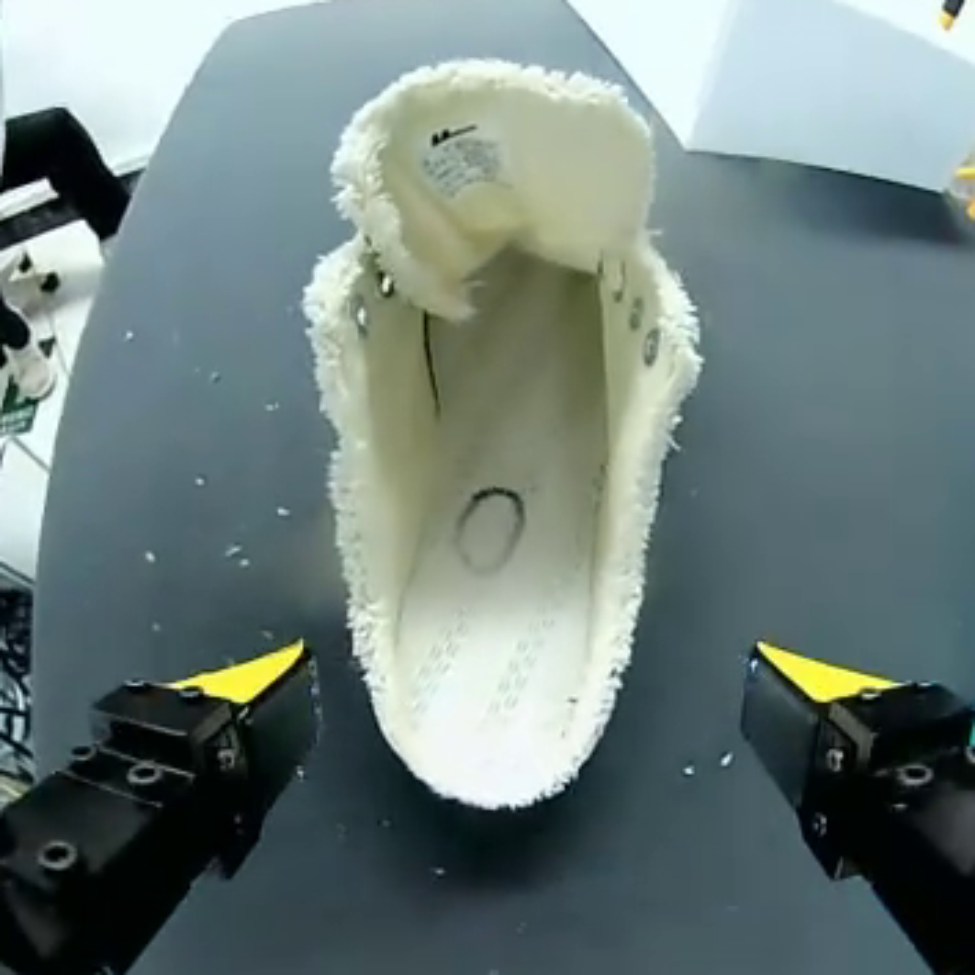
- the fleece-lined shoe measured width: 9 centimeters
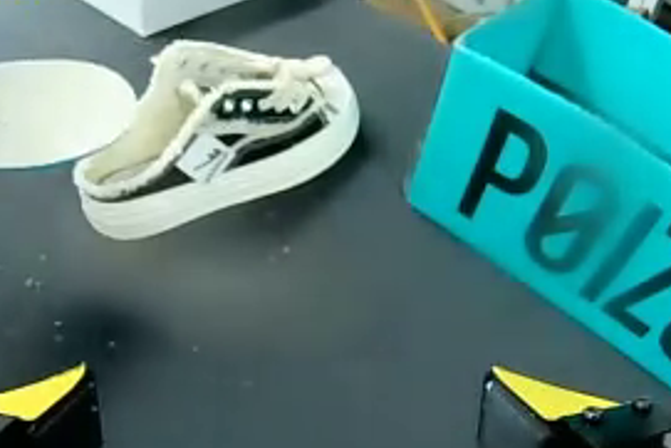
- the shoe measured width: 14 centimeters
